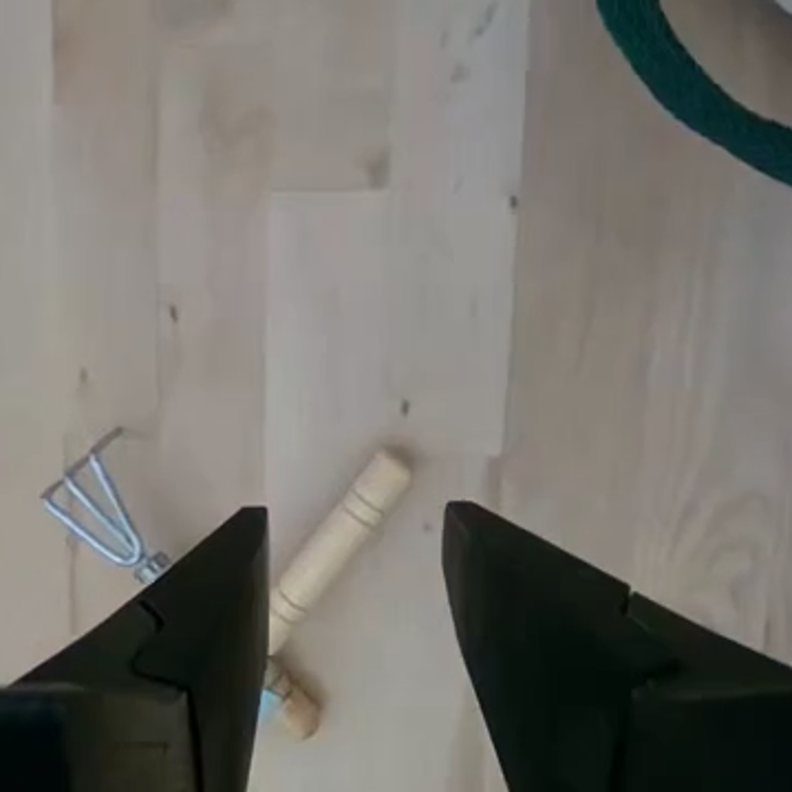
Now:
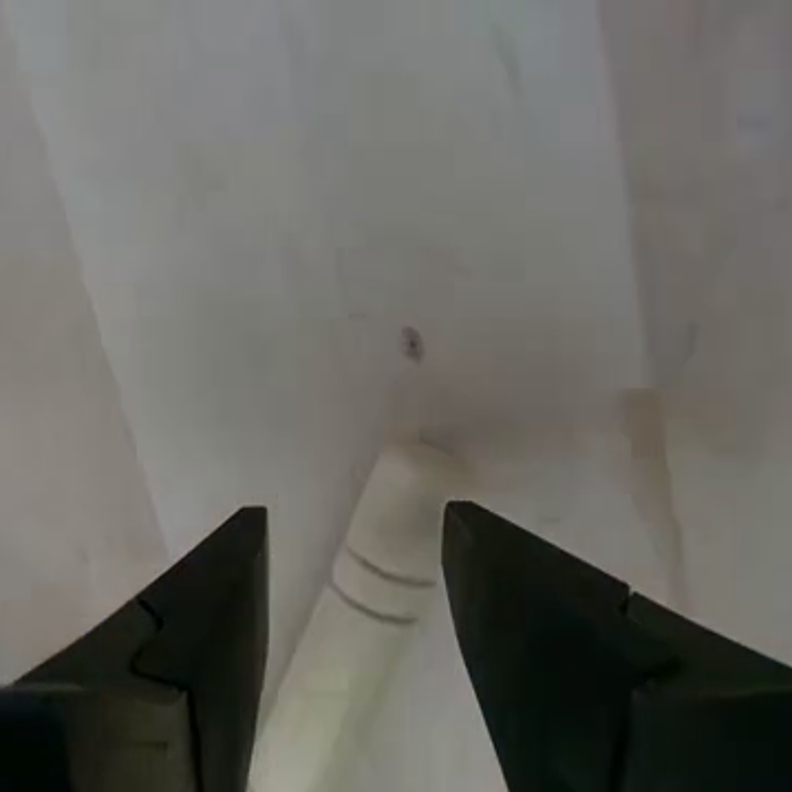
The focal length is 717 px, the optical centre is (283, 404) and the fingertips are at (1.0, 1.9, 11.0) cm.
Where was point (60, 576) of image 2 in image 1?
[213, 479]
